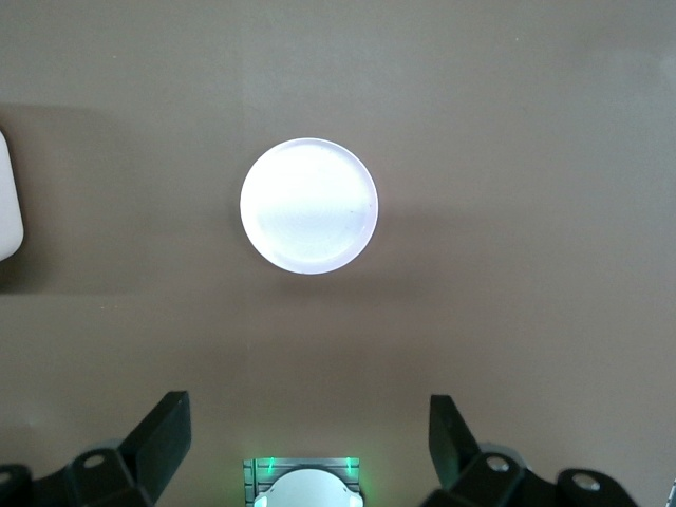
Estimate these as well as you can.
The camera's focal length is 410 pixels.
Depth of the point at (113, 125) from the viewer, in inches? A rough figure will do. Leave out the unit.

21

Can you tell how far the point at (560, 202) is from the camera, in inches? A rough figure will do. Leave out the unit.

23

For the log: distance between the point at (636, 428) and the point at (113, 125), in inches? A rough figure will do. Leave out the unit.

37

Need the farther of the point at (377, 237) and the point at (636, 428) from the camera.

point at (636, 428)

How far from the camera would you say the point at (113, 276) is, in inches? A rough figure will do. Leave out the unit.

23

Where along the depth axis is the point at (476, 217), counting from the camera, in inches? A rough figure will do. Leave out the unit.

23

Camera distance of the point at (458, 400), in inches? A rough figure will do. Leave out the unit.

26

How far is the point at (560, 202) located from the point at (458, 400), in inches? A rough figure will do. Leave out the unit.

14

